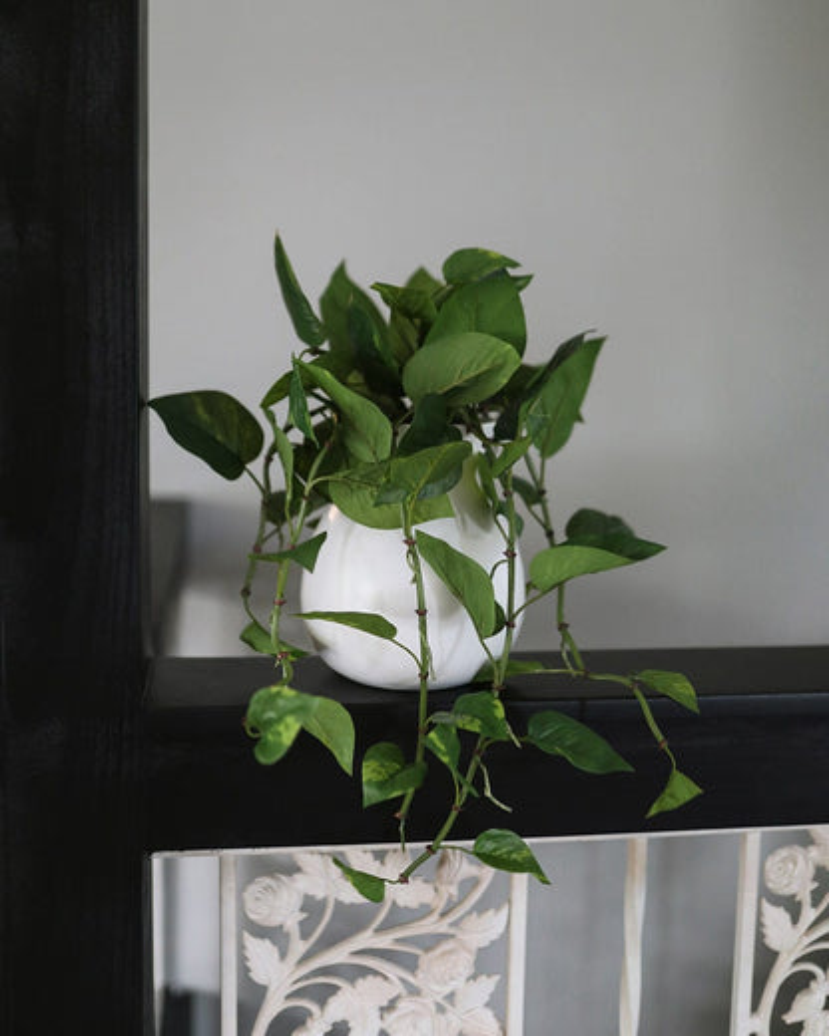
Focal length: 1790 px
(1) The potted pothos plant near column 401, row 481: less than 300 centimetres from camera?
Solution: Yes
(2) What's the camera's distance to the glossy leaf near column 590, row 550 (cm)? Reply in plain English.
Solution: In this image, the depth of the glossy leaf near column 590, row 550 is roughly 113.3 centimetres.
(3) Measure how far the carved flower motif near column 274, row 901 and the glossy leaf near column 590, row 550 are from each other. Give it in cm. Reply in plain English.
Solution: distance from the carved flower motif near column 274, row 901 to the glossy leaf near column 590, row 550 is roughly 35.4 centimetres
